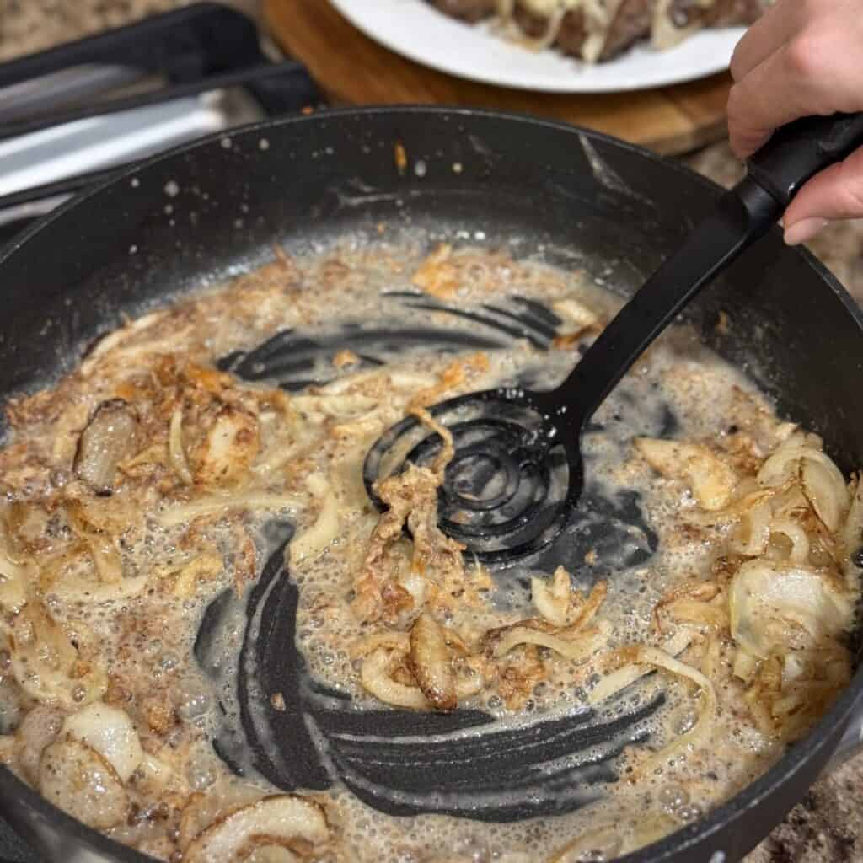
How far should the jaws open to grab the caramelized onion at (x=432, y=662), in millimetres? Tell me briefly.
13 mm or so.
How much does the sliced onion at (x=227, y=506) measure along its longest side, in millimetres? Tell me briefly.
close to 50 mm
200 mm wide hole, the slotted spoon head pass or not
Yep.
How much jaw opening does the browned onion strip at (x=106, y=444) require, in millimetres? Tell me briefly.
About 20 mm, judging by the image.
